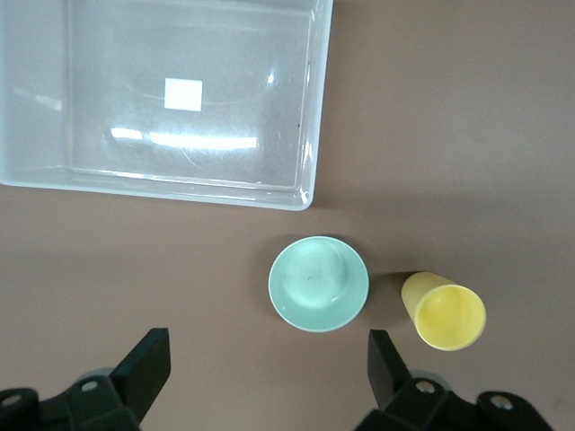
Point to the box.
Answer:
(310, 135)

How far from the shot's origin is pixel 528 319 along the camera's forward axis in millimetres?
464

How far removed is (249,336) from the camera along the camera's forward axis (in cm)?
46.6

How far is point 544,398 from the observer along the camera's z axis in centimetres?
48.0

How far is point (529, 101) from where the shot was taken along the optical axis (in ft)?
1.392

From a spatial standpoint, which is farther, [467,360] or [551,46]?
[467,360]

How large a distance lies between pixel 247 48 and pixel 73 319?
41.7cm

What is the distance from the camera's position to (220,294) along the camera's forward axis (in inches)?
18.03

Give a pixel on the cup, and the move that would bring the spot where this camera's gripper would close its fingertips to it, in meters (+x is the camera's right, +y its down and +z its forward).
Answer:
[443,312], offset (0.198, 0.052, 0.261)

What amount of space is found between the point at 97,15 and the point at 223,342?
0.434 meters

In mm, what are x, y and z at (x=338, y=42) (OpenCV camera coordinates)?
(57, -211, 414)

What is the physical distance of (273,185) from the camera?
43.9 cm

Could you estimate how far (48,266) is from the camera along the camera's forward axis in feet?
1.482

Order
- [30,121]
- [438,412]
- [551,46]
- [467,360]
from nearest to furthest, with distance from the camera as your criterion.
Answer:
[438,412] → [30,121] → [551,46] → [467,360]

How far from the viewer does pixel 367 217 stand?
44.5cm

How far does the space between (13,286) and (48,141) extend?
0.670ft

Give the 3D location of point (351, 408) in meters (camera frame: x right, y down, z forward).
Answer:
(0.086, 0.263, 0.482)

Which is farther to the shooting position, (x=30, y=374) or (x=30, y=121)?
(x=30, y=374)

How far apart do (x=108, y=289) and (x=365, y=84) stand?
42.0 centimetres

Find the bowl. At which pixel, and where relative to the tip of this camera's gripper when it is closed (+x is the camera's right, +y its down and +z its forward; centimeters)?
[318, 283], offset (4.7, 2.1, 29.0)
